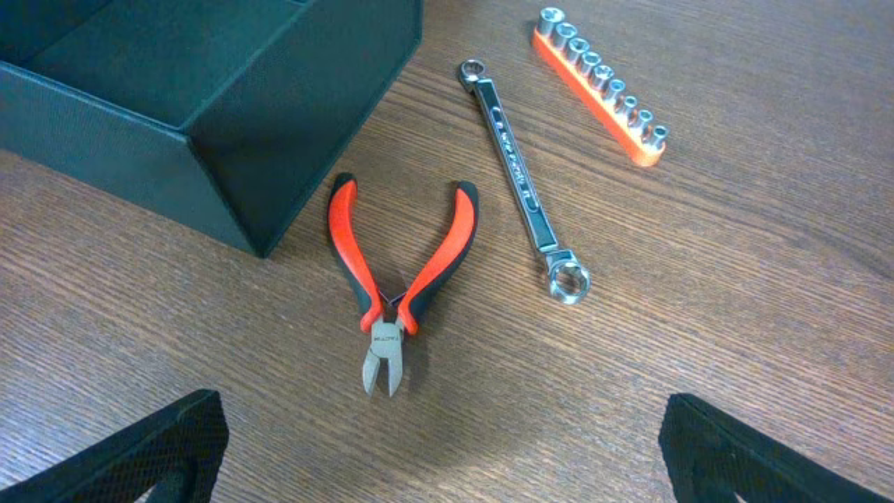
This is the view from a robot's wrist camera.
Q: does the gripper need to shift right to line up with the orange socket rail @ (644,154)
A: yes
Q: What's the camera depth reading for the orange socket rail? Reply in plain English.
A: Somewhere near 9.7 inches.
Q: The wrench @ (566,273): nearer than 4 inches to the end effector's fingertips?
A: no
Q: How much up-down offset separates the orange socket rail from the TCP's approach line in the tool frame? Reply in plain English.
A: Target offset 0.6 inches up.
